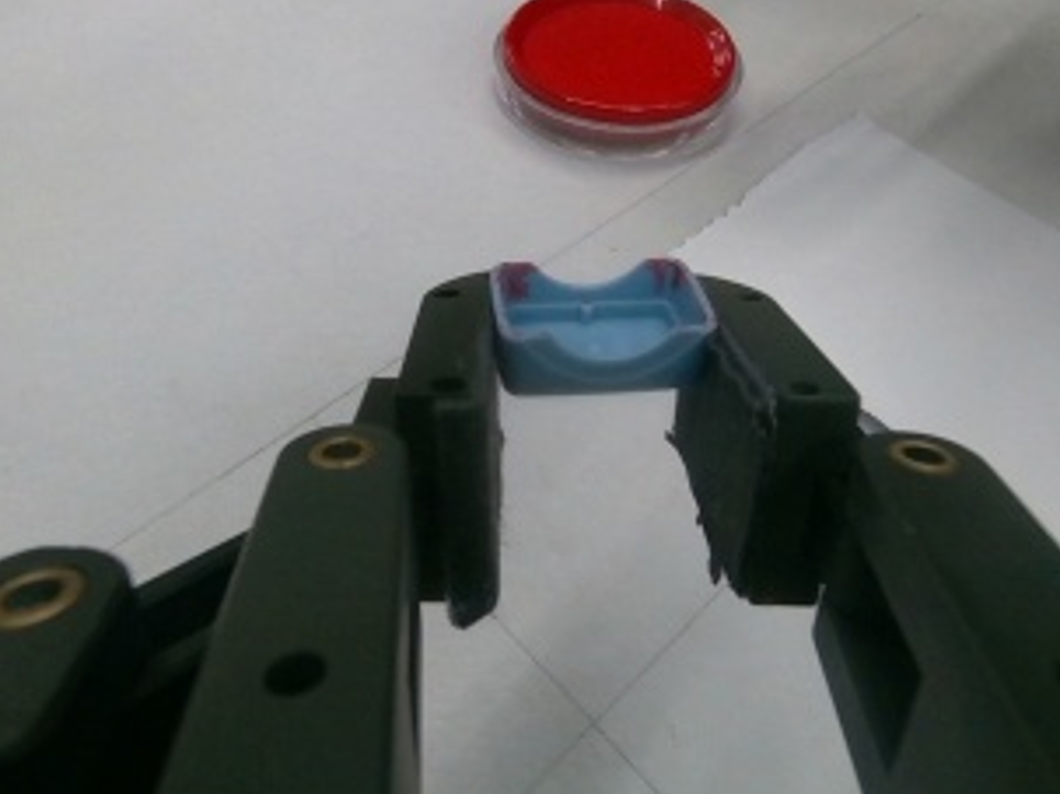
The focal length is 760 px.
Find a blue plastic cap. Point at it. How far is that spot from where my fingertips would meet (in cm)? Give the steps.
Where the fingertips would meet: pixel (572, 380), depth ≈ 10.8 cm
Blue plastic cap: pixel (592, 337), depth ≈ 8.3 cm
Ahead = object depth − fingertip depth = 8.3 − 10.8 = -2.5 cm
Right of the fingertips ≈ 0.1 cm
Down from the fingertips ≈ -0.4 cm
Straight-line distance = √(ahead² + right² + down²) = √((-2.5)² + 0.1² + (-0.4)²) = 2.5 cm
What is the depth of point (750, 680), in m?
0.15
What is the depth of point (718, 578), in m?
0.15
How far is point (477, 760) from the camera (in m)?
0.14
